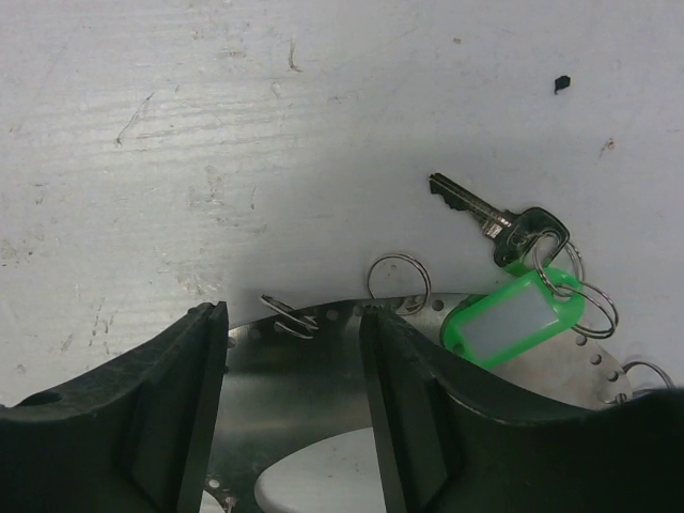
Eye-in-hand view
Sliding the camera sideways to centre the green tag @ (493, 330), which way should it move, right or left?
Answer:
right
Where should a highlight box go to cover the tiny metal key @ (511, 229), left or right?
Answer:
right
